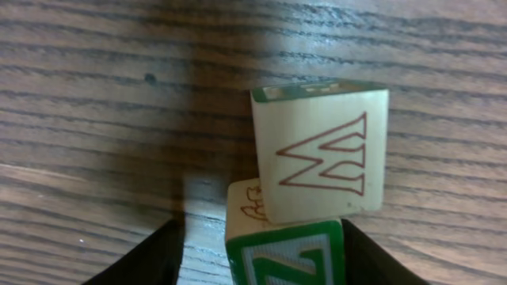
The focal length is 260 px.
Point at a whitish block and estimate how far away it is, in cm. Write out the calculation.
Pixel: (321, 119)
Edge pixels: (257, 156), (385, 143)
Span in the image = sqrt((385 - 257)^2 + (156 - 143)^2) = 129 px
Real span ≈ 2.9 cm
Depth = focal length * real span / span in the image = 260 * 2.9 / 129 = 5.8 cm
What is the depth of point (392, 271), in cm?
6.1
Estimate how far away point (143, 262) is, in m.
0.06
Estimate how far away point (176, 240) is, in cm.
8.7
